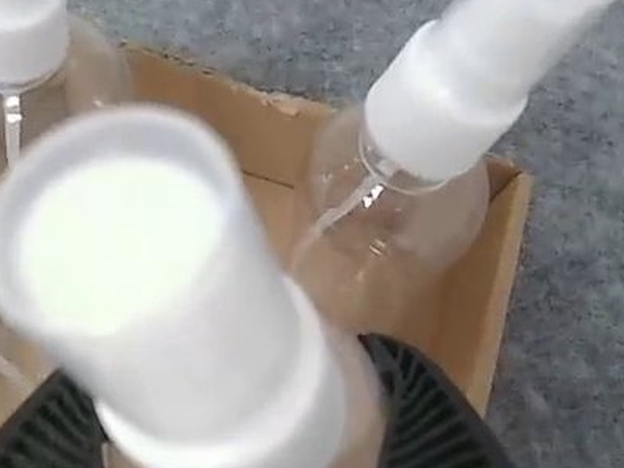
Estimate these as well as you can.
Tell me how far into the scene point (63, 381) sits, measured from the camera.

~10.7 centimeters.

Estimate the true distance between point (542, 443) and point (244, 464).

~15.6 centimeters.

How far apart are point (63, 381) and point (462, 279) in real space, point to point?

~13.5 centimeters.

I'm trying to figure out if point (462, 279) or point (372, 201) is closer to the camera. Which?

Point (372, 201).

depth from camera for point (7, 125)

~14.3 centimeters.

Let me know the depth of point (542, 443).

~21.8 centimeters.

